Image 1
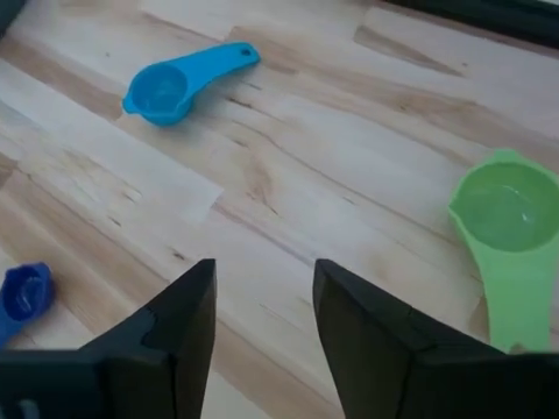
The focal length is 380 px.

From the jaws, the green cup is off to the right as seen in the photo.
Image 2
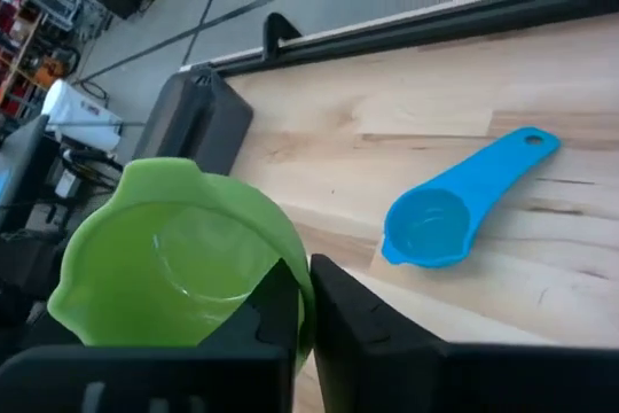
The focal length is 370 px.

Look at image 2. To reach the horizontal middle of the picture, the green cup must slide right.
